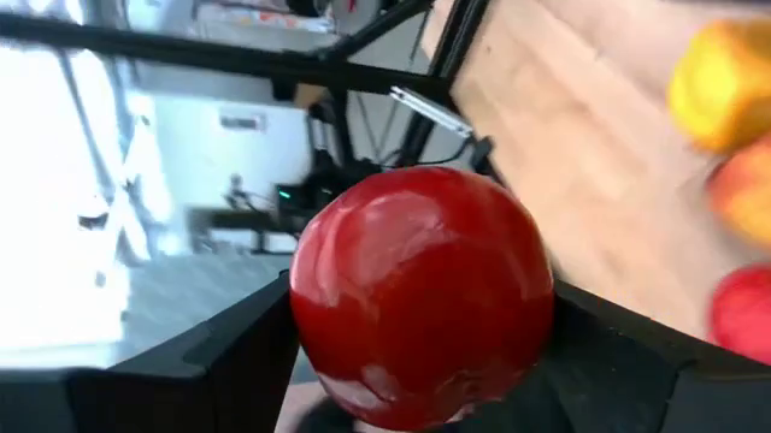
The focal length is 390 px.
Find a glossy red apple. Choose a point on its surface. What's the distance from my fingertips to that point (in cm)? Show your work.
Where the fingertips would meet: pixel (421, 285), depth: about 10.9 cm
Glossy red apple: pixel (424, 294), depth: about 7.4 cm
Ahead = object depth - fingertip depth = 7.4 - 10.9 = -3.5 cm
Right of the fingertips: about -0.3 cm
Down from the fingertips: about -0.4 cm
Distance = sqrt(ahead^2 + right^2 + down^2) = sqrt((-3.5)^2 + (-0.3)^2 + (-0.4)^2) = 3.5 cm
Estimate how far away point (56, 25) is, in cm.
50.4
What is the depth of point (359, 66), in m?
0.642
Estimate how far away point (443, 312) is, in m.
0.075
